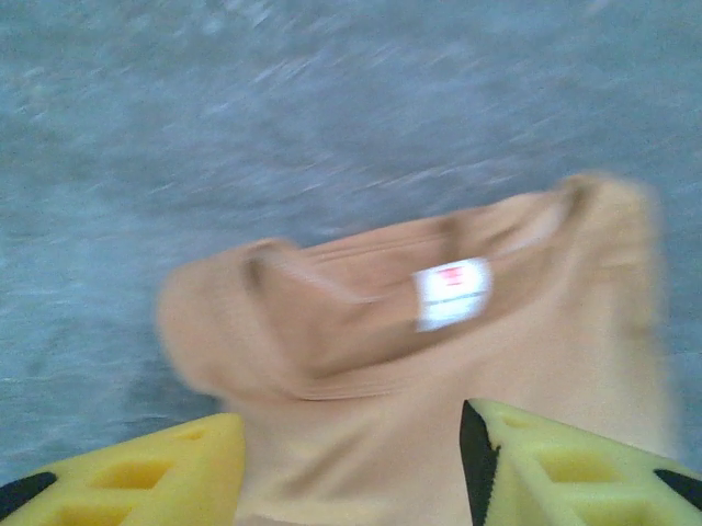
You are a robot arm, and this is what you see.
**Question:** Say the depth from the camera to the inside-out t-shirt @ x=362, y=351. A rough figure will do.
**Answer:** About 176 millimeters from the camera.

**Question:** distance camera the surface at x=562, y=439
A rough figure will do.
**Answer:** It's 67 millimeters away.

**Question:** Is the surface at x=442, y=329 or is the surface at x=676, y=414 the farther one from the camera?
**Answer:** The surface at x=676, y=414 is deeper.

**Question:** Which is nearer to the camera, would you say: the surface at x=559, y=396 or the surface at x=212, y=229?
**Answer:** The surface at x=212, y=229.

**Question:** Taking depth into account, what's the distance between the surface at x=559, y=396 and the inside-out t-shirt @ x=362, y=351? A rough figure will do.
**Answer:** Looks like 122 millimeters.

